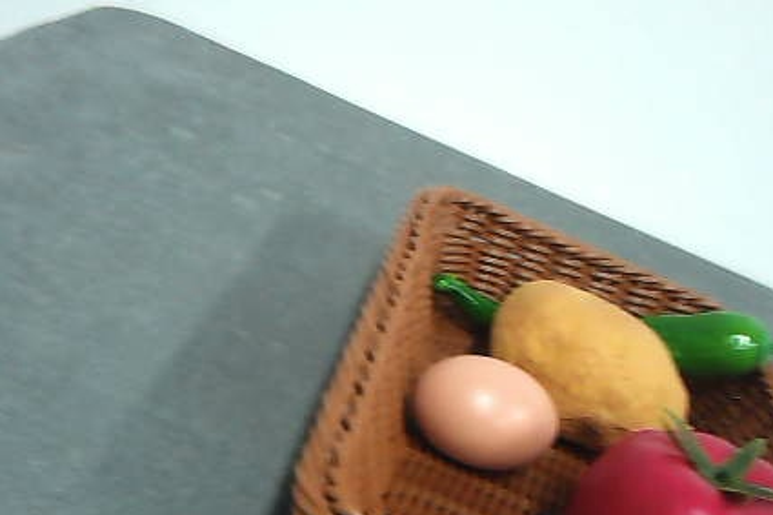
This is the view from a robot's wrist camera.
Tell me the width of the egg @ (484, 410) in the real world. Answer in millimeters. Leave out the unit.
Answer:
60
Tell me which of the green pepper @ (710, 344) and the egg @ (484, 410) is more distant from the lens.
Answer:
green pepper
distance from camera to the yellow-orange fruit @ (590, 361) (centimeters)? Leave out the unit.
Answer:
34.2
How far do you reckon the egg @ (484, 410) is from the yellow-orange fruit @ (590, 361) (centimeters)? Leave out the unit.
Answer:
6.0
